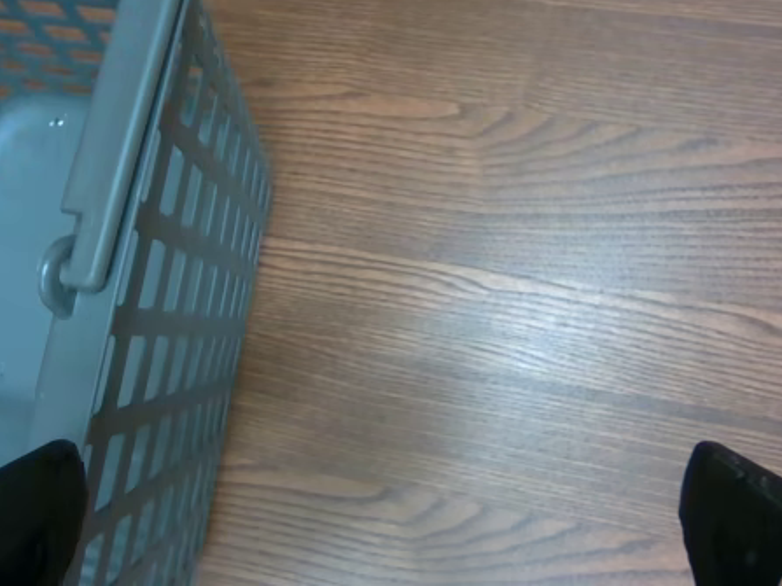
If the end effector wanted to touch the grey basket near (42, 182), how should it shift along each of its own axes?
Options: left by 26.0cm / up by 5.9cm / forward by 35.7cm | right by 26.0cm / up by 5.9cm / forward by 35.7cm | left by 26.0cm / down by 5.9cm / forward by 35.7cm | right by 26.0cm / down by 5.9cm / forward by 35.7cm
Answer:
left by 26.0cm / down by 5.9cm / forward by 35.7cm
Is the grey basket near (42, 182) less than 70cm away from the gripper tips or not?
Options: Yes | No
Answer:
Yes
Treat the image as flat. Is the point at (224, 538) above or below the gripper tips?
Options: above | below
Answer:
below
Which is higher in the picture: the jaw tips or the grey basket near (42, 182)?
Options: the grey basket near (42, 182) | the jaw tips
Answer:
the grey basket near (42, 182)
